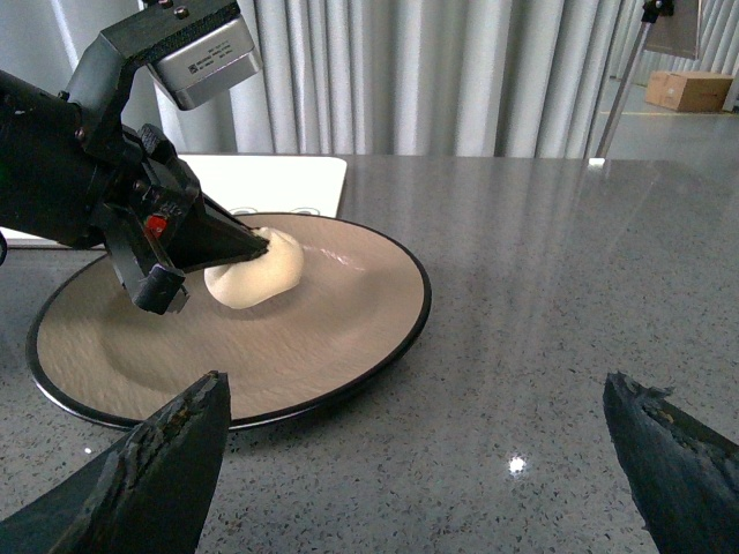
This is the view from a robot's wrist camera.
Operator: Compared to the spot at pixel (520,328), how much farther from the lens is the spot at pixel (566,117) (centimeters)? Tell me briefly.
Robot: Just about 35.2 centimetres.
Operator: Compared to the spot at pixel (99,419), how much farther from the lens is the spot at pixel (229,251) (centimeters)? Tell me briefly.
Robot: Just about 8.7 centimetres.
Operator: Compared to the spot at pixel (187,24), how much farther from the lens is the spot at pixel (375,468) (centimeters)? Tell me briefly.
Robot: Just about 3.8 centimetres.
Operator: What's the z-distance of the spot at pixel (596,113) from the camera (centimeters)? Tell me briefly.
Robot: Looks like 67.0 centimetres.
